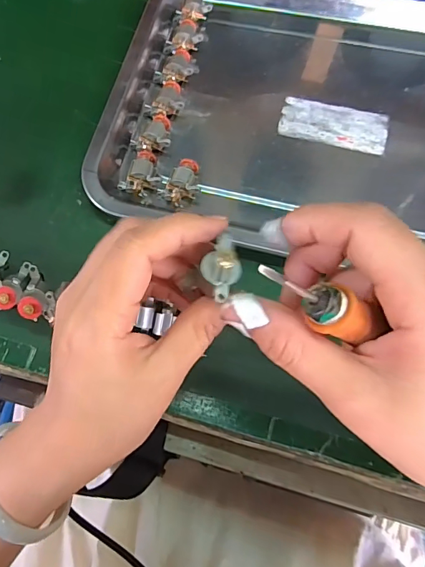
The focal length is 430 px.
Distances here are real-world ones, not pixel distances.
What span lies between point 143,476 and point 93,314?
0.645 feet

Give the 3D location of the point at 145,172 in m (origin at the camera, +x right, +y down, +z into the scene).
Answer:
(-0.049, -0.079, 0.298)

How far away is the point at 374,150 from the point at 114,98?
0.198m

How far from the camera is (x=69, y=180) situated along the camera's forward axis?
1.020 ft

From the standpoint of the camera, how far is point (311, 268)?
0.190m

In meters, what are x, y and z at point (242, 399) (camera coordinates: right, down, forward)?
(0.015, 0.069, 0.268)

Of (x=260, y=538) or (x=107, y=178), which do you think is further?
(x=260, y=538)

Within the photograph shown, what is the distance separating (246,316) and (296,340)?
0.065ft

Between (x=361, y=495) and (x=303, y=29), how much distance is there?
440 mm

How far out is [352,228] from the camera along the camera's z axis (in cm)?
15.8

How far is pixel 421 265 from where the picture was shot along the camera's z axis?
15.0 cm

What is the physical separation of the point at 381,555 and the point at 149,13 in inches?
21.60

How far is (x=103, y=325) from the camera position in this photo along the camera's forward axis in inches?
6.44

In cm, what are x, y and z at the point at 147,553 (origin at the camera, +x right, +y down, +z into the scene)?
(-5.9, 22.8, 37.5)

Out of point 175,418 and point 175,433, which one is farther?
point 175,433

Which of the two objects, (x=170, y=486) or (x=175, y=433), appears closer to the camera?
(x=175, y=433)

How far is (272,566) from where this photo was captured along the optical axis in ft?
1.273

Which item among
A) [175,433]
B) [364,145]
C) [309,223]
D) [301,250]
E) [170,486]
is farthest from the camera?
[170,486]

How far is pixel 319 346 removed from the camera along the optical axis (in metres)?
0.164

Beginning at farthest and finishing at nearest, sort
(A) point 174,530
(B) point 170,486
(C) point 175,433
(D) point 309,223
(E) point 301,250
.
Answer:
(B) point 170,486, (A) point 174,530, (C) point 175,433, (E) point 301,250, (D) point 309,223

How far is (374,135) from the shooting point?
34.3 cm

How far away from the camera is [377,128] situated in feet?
1.133

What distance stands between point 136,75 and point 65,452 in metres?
0.288
